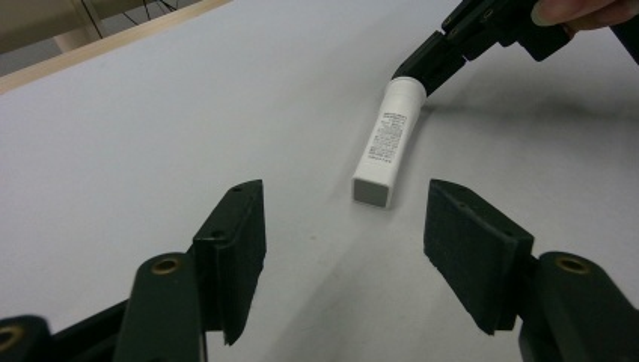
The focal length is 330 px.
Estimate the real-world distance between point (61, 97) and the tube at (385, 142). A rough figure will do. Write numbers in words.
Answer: Twenty-six centimetres.
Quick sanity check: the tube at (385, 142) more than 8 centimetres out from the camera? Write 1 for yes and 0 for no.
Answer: 1
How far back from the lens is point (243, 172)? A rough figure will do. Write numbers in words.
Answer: Nineteen centimetres.
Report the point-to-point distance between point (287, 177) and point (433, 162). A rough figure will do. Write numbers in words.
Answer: Nine centimetres.
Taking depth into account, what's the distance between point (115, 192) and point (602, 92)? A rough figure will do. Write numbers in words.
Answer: Thirty-three centimetres.
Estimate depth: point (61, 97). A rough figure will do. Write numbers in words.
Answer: Twenty-six centimetres.
